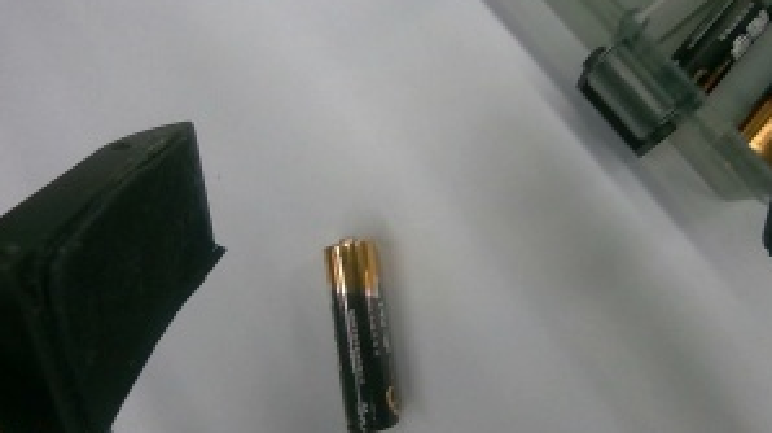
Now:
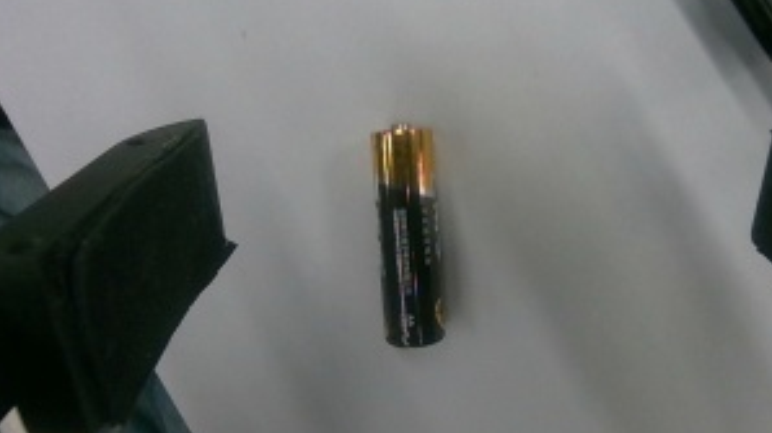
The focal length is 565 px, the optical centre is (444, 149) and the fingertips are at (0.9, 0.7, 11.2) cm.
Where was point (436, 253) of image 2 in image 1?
[384, 346]
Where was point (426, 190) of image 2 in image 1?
[372, 292]
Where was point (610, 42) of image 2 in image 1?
[513, 155]
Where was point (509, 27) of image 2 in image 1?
[431, 152]
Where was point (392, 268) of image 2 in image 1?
[347, 362]
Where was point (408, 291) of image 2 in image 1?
[361, 381]
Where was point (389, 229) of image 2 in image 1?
[342, 328]
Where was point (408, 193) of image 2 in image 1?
[355, 295]
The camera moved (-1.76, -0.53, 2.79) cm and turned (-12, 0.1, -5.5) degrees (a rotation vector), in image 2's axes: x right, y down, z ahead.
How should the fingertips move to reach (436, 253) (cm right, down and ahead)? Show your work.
Same point in image 1: (384, 346)
Lens distortion: small
With the camera's turn undone = (384, 346) rotated by (12, -0.1, 5.5) degrees = (374, 215)
Disparity in x = 374 - 436 = -62 px
Pixels from centre = 374 - 444 = -70 px
Depth = (focal length * move right - pixels from centre * move ahead) / disparity = (565 * (-1.76) - (-70) * 2.79) / (-62) = (-994.4 - (-195.3)) / (-62) = -799.1 / (-62) = 12.9 cm
Right of the camera = (x - centre x) * depth / focal length = (436 - 444) * 12.9 / 565 = -0.2 cm
Down from the camera = (y - centre y) * depth / focal length = (253 - 149) * 12.9 / 565 = 2.4 cm
Offset = (right, down, depth) - fingertips = (-0.2, 2.4, 12.9) - (0.9, 0.7, 11.2) = (-1.1, 1.7, 1.7) cm
Between the fingers? no
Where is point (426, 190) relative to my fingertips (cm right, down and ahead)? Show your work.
Same point in image 1: (372, 292)
Lens distortion: small
With the camera's turn undone = (372, 292) rotated by (12, -0.1, 5.5) degrees = (366, 164)
Disparity in x = 366 - 426 = -60 px
Pixels from centre = 366 - 444 = -78 px
Depth = (focal length * move right - pixels from centre * move ahead) / disparity = (565 * (-1.76) - (-78) * 2.79) / (-60) = (-994.4 - (-217.62)) / (-60) = -776.78 / (-60) = 12.9 cm
Right of the camera = (x - centre x) * depth / focal length = (426 - 444) * 12.9 / 565 = -0.4 cm
Down from the camera = (y - centre y) * depth / focal length = (190 - 149) * 12.9 / 565 = 0.9 cm
Offset = (right, down, depth) - fingertips = (-0.4, 0.9, 12.9) - (0.9, 0.7, 11.2) = (-1.3, 0.2, 1.7) cm
Between the fingers? no
